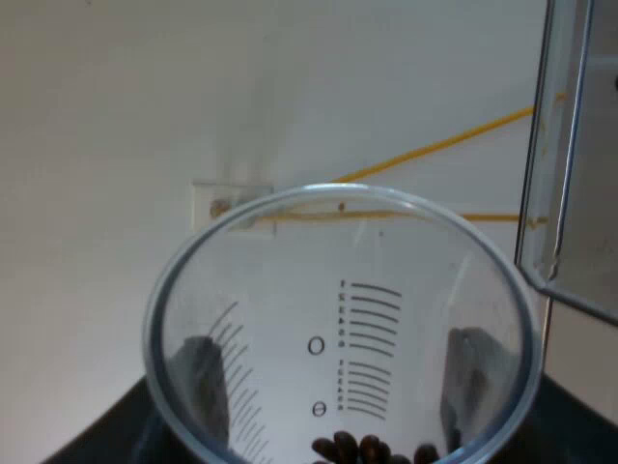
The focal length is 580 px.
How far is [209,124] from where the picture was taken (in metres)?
0.854

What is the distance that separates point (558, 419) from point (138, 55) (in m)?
0.847

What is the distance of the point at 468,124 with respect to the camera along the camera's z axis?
0.907 meters

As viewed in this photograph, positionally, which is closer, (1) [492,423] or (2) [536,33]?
(1) [492,423]

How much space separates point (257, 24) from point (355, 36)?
146 mm

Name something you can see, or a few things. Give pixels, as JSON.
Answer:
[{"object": "clear measuring glass", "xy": [337, 290]}, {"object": "shiny metal-edged panel", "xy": [571, 154]}]

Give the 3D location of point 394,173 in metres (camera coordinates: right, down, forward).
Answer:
(0.119, -0.112, 0.894)

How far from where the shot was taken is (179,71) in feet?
2.746

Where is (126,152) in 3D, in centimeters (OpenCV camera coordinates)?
(-27.2, -13.5, 84.0)

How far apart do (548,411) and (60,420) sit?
0.923 m

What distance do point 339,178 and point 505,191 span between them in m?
0.264

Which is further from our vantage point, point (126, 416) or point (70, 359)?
point (70, 359)

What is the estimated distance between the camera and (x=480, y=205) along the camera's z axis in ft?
3.023

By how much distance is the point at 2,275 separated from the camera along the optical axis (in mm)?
829

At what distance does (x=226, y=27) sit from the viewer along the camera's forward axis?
0.841m

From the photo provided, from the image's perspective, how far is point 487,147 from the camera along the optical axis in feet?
2.972

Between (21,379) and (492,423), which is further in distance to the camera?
(21,379)

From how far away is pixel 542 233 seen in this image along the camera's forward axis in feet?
0.572
